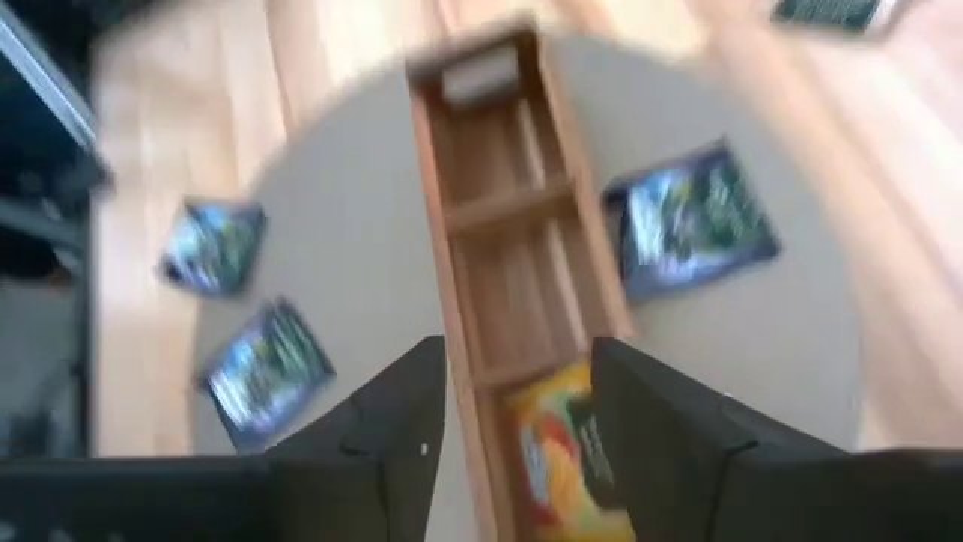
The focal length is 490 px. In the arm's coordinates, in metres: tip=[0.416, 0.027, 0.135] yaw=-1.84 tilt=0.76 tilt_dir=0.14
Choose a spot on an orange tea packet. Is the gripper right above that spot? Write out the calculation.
Orange tea packet: at (560, 443)
Going straight down, the gripper lands at: (603, 401)
Offset right in the image ≈ -0.015 m
Offset up in the image ≈ -0.019 m
Image right, in the arm's axes = (cos(yaw), sin(yaw)) = (cos(-1.84), sin(-1.84)) = (-0.266, -0.964)
Image up, in the arm's axes = (-sin(yaw), cos(yaw)) = (0.964, -0.266)
Move = offset right × image right + offset up × image up = -0.015 × (-0.266, -0.964) + (-0.019) × (0.964, -0.266) = (-0.014, 0.020) m
Target = tip + move = (0.416, 0.027) + (-0.014, 0.020) = (0.402, 0.047) m
Length of the move = √((-0.014)² + 0.020²) = 0.024 m
Lined up (within 0.02 m)? 0.024 ≥ 0.02, so no
